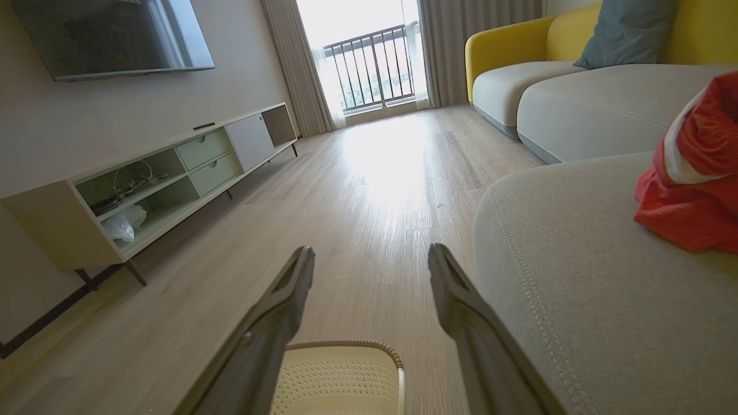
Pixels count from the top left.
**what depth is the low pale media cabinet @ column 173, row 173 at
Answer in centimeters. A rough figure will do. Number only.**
144

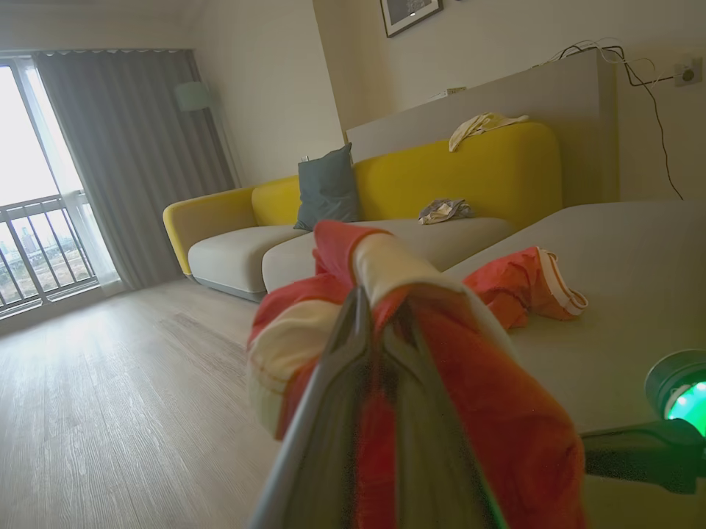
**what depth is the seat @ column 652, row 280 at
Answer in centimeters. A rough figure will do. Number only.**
55

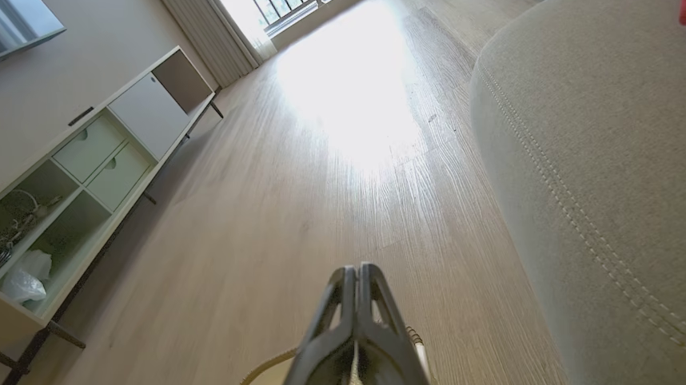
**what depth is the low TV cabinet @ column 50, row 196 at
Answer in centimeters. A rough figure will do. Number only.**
145

